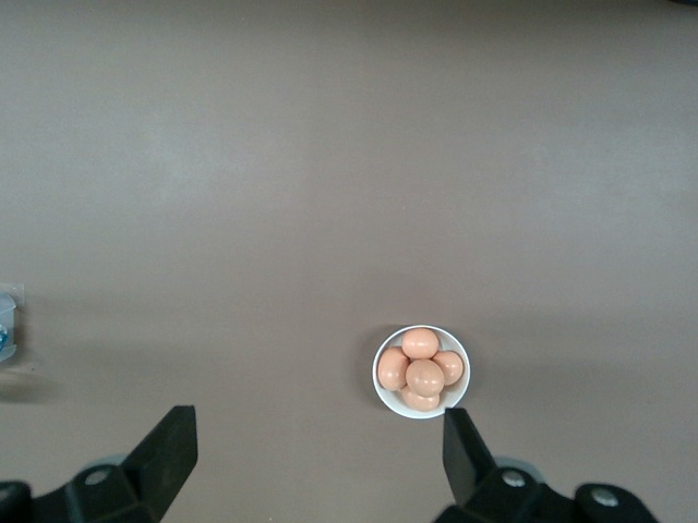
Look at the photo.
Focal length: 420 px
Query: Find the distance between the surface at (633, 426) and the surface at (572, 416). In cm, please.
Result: 8.4
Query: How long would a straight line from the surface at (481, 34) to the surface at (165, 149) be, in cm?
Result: 42.1
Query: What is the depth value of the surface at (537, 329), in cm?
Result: 55.2
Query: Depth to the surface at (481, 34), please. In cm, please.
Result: 51.3
